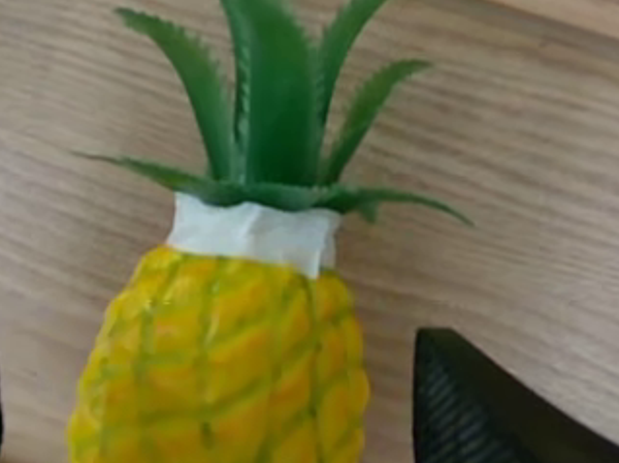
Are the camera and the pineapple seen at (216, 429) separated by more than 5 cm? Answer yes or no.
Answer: Yes.
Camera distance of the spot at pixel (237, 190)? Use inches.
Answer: I'd say 5.4 in.
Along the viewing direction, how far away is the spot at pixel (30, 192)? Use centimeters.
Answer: Depth: 18.9 cm.
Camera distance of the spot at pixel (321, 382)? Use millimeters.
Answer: Its depth is about 137 mm.
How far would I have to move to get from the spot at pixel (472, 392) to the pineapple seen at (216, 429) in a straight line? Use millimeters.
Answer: About 51 mm apart.
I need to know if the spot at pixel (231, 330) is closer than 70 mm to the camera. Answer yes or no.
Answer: No.
